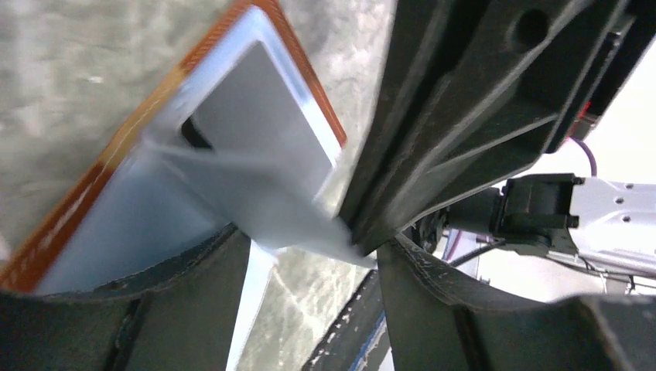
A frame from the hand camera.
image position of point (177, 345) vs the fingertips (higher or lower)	Lower.
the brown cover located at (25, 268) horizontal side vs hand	Left.
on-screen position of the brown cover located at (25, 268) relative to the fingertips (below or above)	Below.
